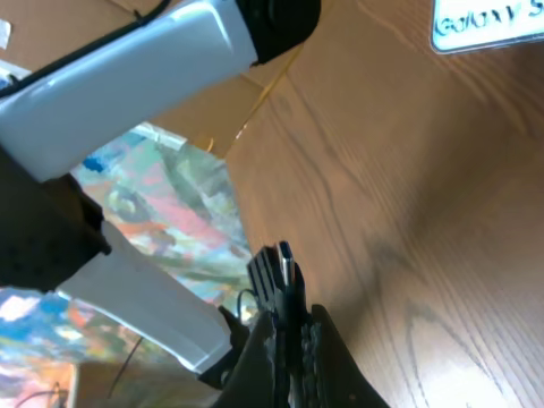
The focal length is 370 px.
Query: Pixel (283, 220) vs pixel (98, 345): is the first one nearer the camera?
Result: yes
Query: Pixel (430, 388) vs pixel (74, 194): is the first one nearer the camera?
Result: no
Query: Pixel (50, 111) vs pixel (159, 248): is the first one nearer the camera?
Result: yes
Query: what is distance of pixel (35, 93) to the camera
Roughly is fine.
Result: around 9 inches
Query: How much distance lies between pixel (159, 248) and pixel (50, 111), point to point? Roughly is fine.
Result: around 38 inches
